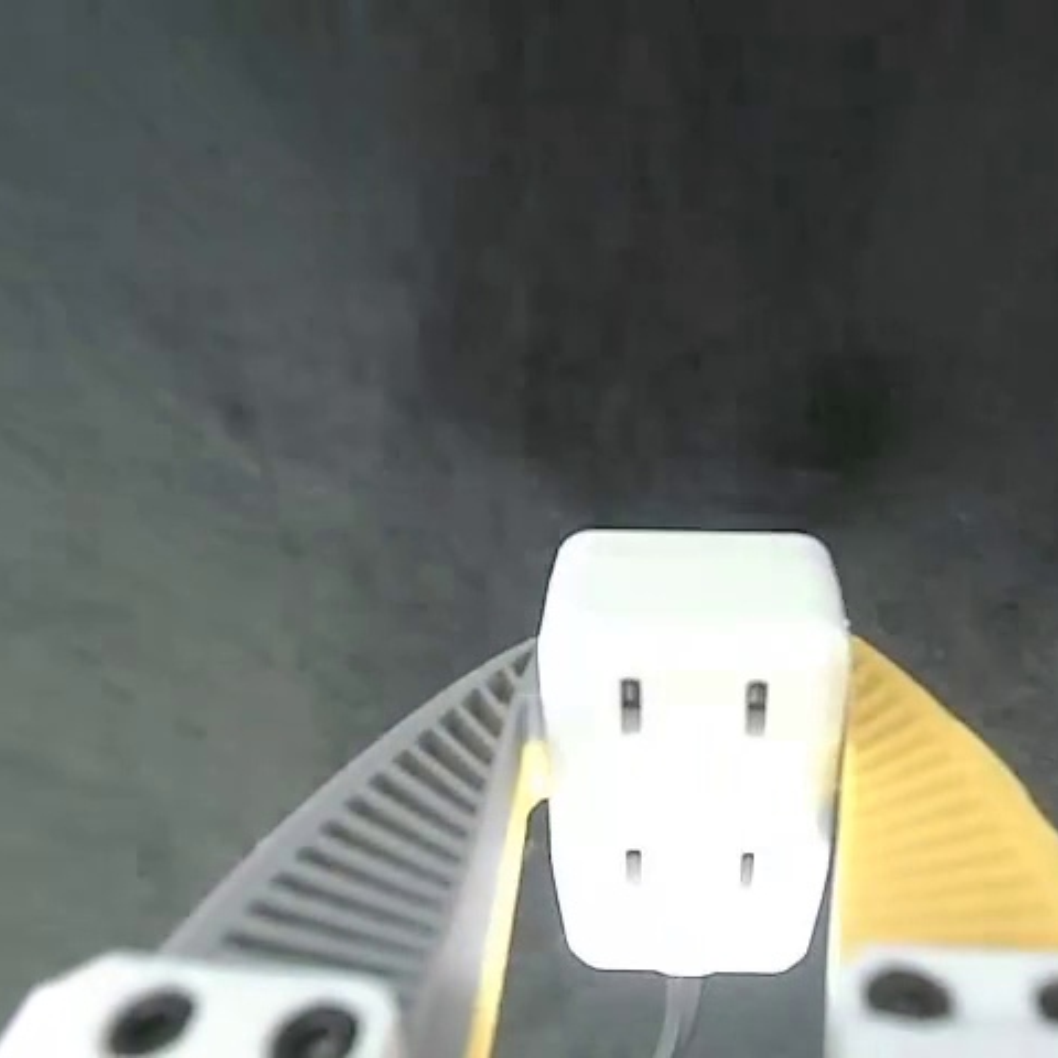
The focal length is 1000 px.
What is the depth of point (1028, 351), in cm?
13.8
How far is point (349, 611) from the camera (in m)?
0.180
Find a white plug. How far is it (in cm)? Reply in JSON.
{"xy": [693, 649], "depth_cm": 10.7}
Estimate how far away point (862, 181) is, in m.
0.135
